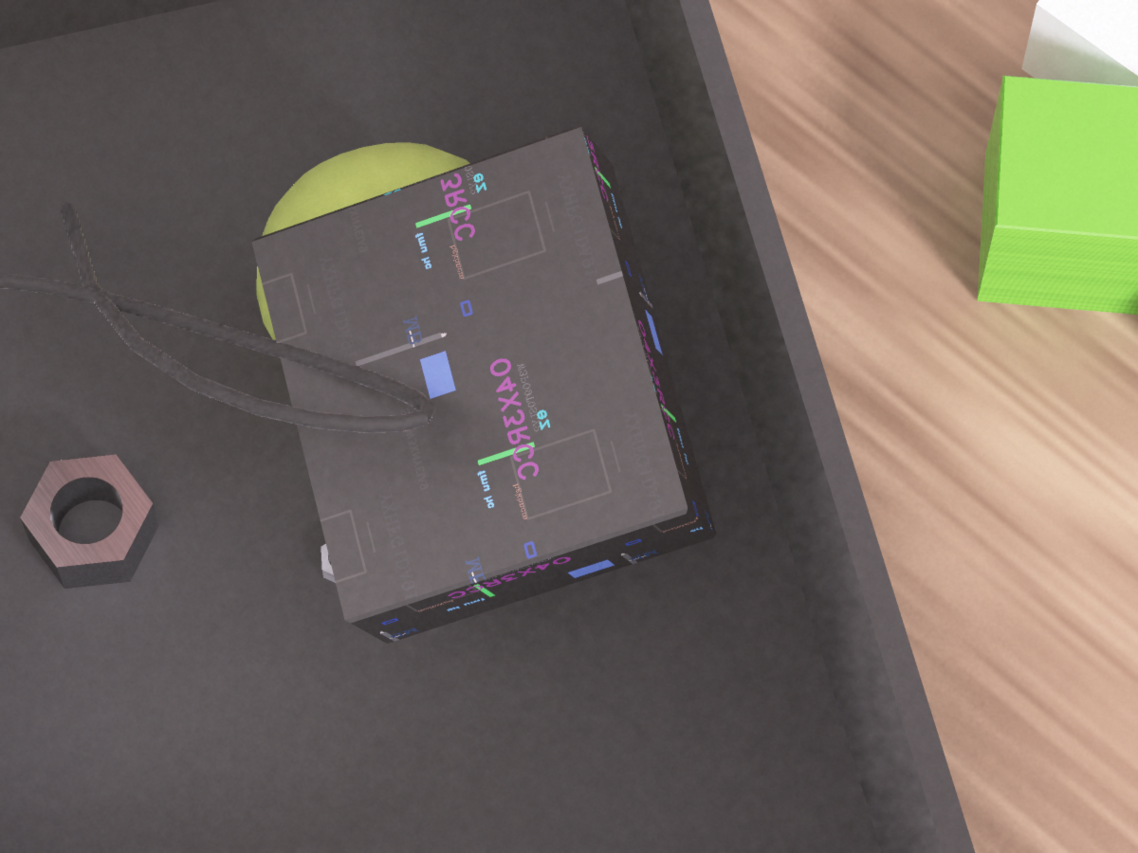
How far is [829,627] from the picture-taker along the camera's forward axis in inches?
30.52

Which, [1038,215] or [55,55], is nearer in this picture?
[1038,215]

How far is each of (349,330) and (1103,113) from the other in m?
0.19

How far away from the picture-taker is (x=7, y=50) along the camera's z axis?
85.7 cm

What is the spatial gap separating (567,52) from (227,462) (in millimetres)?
132

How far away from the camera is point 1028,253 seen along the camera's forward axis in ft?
2.65

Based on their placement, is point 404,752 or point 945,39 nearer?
point 404,752

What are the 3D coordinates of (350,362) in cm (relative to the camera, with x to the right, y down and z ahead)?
(-4.5, -1.3, 73.5)

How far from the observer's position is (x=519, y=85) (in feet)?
2.80

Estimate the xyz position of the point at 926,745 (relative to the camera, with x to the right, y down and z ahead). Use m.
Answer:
(0.071, 0.064, 0.710)

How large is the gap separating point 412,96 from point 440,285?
128 millimetres

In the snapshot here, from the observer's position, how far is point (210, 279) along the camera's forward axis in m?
0.83

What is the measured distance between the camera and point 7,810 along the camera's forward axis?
78.0 cm

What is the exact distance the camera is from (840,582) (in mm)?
747

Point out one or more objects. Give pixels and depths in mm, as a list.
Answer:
- nut (75, 490): 802 mm

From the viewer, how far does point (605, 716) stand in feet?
2.59

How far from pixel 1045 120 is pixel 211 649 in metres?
0.22
